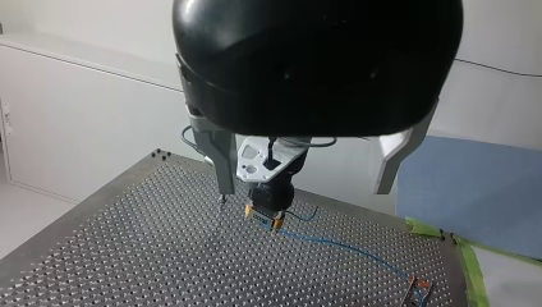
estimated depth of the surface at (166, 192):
2.9 ft.
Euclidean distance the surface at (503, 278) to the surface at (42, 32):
6.7 ft.
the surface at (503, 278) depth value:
2.8 ft.
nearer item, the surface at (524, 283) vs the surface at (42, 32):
The surface at (524, 283).
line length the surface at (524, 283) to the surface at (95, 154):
5.3 ft.
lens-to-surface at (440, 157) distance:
4.2 ft.
